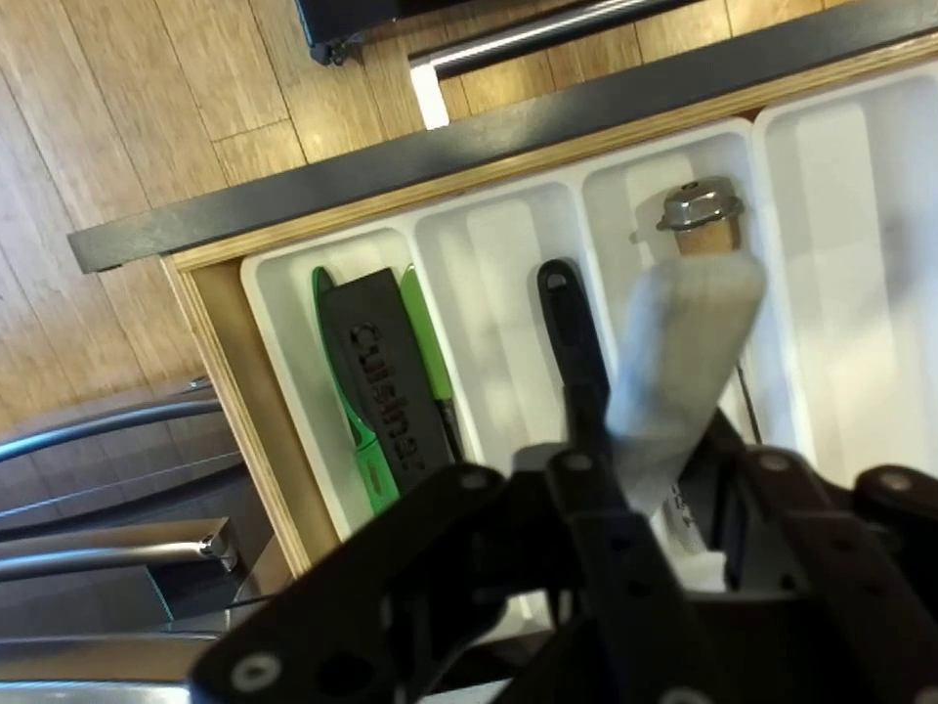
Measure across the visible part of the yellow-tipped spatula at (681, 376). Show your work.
Physical size ≈ 2.1 cm
Edges: (618, 351), (721, 393)
Apparent size = √((721 - 618)² + (393 - 351)²) = 111 px
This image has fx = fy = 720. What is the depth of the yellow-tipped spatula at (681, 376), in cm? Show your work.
Distance from the camera = focal length × physical size / apparent size = 720 × 2.1 / 111 = 13.6 cm
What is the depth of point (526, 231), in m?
0.42
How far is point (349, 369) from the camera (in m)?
0.43
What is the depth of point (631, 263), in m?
0.43
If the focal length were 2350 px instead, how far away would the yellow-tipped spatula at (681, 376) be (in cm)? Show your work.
Distance from the camera = focal length × physical size / apparent size = 2350 × 2.1 / 111 = 44.5 cm
